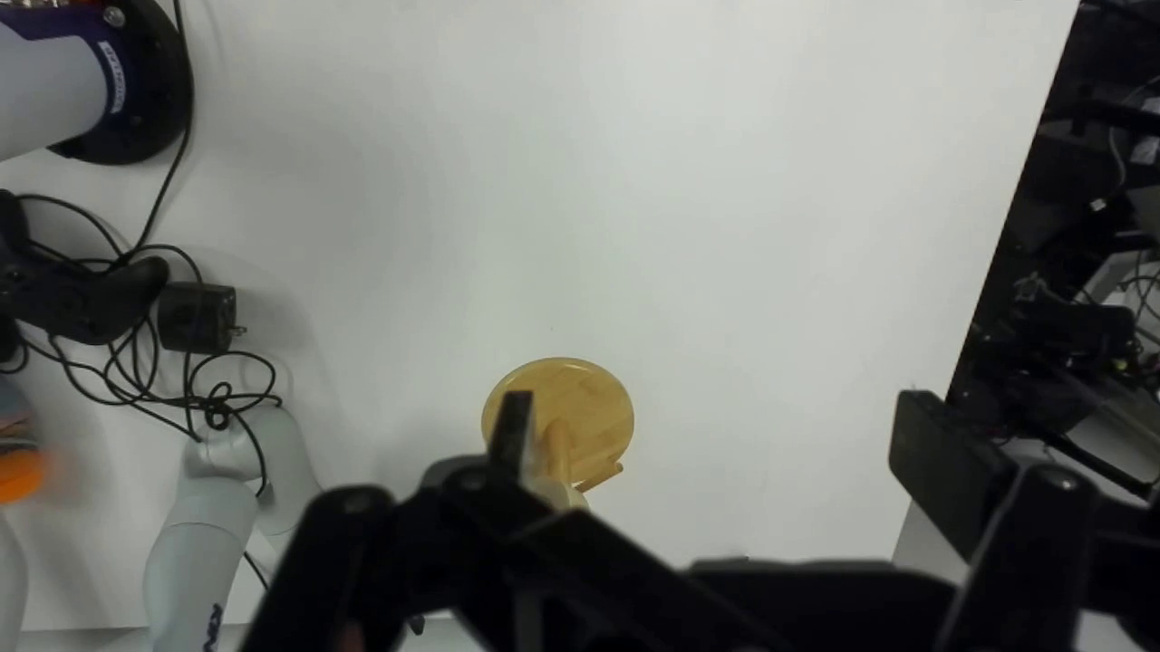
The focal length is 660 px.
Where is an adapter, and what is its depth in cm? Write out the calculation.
Position in the image: (197, 318)
Edge pixels: (196, 353), (204, 283)
Span in the image = sqrt((204 - 196)^2 + (353 - 283)^2) = 70 px
Real span ≈ 6.9 cm
Depth = focal length * real span / span in the image = 660 * 6.9 / 70 = 65.1 cm
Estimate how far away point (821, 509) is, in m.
0.813
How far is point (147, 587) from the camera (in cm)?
56.1
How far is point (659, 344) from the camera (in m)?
0.695
